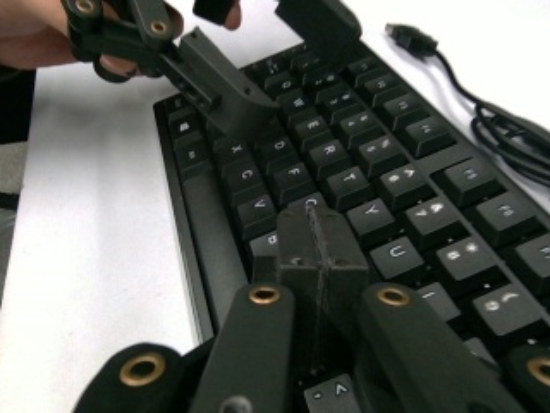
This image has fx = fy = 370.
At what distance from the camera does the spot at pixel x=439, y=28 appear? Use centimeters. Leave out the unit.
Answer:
24.0
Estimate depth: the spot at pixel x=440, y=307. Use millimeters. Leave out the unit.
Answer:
115
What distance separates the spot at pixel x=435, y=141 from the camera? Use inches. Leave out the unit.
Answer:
6.1
